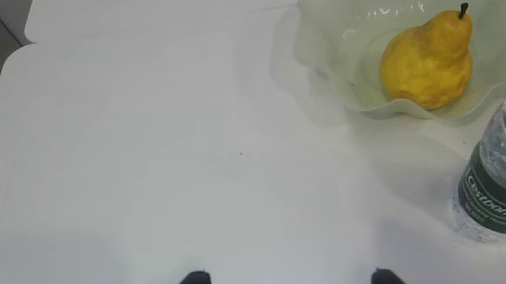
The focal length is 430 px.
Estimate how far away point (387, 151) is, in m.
0.37
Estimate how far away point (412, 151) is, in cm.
37.0
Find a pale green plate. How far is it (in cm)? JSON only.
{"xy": [347, 28], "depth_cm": 43.4}
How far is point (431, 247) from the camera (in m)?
0.33
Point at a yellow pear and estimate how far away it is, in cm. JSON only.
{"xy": [425, 66], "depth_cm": 34.0}
